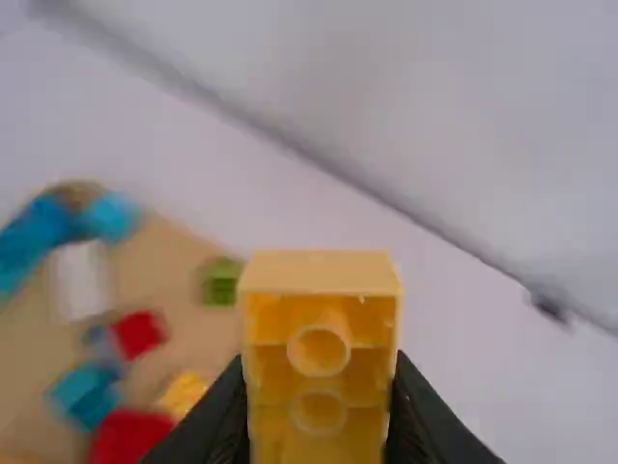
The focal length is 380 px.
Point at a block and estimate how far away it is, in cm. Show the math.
Pixel: (321, 309)
Endpoints: (242, 357), (395, 357)
Apparent span = 395 - 242 = 153 px
Actual span ~ 3.0 cm
Depth = focal length * actual span / apparent span = 380 * 3.0 / 153 = 7.5 cm
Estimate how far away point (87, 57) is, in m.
0.423
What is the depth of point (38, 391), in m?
0.286
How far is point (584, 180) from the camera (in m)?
0.407
